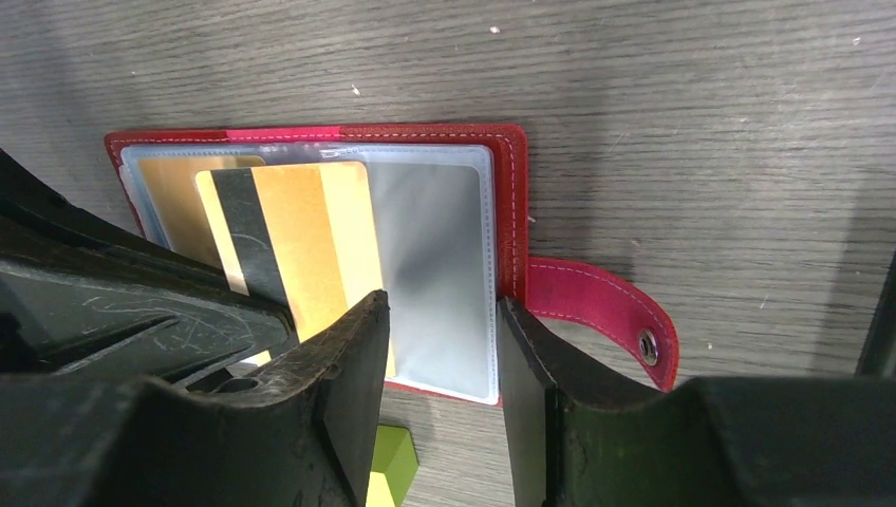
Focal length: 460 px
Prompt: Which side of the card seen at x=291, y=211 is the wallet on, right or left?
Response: Right

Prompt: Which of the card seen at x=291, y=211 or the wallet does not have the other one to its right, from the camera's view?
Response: The wallet

